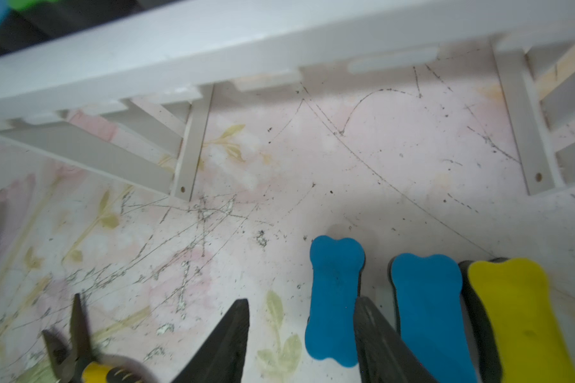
Check whether the blue-topped eraser at 334,297 sits less than 9 centimetres away from the jaw tips. Yes or no? Yes
how far left right up down to get on the yellow-topped eraser at 517,315
[cm] Right: 11.6 centimetres, then down: 2.0 centimetres
How far ahead of the fingertips, along the gripper's axis, is the yellow-topped eraser at 517,315? [cm] 1.2 centimetres
